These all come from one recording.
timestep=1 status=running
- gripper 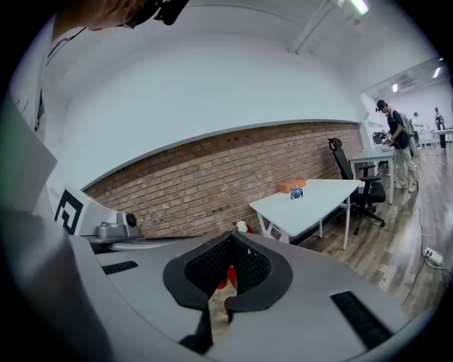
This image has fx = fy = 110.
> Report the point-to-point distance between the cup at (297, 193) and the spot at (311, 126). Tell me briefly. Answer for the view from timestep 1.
Close to 105.6 centimetres.
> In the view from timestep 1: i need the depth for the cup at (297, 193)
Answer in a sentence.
The cup at (297, 193) sits about 70.9 centimetres away.
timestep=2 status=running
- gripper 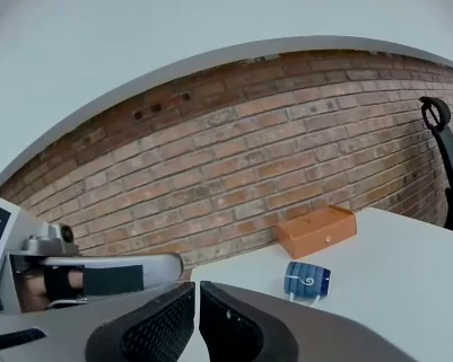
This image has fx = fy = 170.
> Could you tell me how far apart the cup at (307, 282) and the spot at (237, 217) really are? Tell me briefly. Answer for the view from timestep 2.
Just about 33.9 centimetres.
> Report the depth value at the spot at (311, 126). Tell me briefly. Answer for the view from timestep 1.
Depth: 111.1 centimetres.
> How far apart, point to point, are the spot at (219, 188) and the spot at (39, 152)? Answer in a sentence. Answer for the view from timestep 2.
It's about 82.2 centimetres.
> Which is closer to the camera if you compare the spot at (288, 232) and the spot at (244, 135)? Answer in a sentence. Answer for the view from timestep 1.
The spot at (288, 232) is closest.
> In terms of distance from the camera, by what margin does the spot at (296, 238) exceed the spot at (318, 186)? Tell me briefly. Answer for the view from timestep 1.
by 32.7 centimetres
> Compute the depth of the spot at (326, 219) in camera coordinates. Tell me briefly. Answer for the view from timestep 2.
About 54.3 centimetres.
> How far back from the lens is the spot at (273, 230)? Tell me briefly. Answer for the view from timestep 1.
Estimated at 99.8 centimetres.
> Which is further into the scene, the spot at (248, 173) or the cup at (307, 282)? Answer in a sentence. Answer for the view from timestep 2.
The spot at (248, 173) lies farther out.
